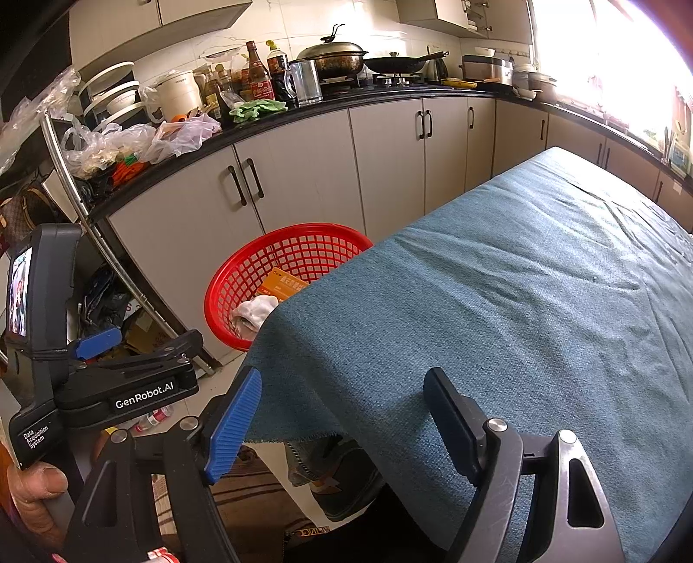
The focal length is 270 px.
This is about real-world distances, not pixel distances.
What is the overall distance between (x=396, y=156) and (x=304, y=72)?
1.630 ft

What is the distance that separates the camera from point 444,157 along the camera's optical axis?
110.0 cm

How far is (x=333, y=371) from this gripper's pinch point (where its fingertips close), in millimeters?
6

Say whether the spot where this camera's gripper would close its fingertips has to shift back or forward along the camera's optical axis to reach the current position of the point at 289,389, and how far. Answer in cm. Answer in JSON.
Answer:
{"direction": "forward", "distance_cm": 4.4}

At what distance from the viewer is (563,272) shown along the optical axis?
0.488 feet

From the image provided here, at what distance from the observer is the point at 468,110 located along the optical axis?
100.1 centimetres

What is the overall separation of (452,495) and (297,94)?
96.5 centimetres

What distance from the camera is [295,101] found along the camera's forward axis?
2.262 feet

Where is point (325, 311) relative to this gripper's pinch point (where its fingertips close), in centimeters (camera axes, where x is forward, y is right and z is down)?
(2.9, -1.1, -2.8)

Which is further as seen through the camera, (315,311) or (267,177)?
(267,177)

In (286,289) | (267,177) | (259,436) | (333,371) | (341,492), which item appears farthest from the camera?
(267,177)

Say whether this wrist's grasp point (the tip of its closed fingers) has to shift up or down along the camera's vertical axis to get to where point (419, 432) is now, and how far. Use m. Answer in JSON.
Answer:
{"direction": "down", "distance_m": 0.023}

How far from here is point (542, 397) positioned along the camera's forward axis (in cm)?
9.9

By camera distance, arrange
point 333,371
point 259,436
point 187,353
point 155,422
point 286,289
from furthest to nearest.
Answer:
point 155,422 → point 286,289 → point 259,436 → point 187,353 → point 333,371

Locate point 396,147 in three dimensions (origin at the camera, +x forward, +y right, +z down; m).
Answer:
(0.904, 0.215, -0.591)

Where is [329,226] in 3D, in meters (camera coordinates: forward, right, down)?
(0.347, -0.016, -0.096)

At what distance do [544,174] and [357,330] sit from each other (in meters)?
0.370

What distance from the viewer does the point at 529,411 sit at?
96 millimetres

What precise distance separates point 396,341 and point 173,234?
71.5cm

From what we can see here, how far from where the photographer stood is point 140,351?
0.838 m

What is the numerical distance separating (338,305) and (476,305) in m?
0.084

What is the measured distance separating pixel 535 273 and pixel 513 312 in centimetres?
4.5

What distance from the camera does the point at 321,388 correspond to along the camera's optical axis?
0.138 metres

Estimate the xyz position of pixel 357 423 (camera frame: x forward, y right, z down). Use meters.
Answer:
(0.118, 0.008, 0.060)

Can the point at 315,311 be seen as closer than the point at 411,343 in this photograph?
No

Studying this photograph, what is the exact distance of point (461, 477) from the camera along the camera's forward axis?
85mm
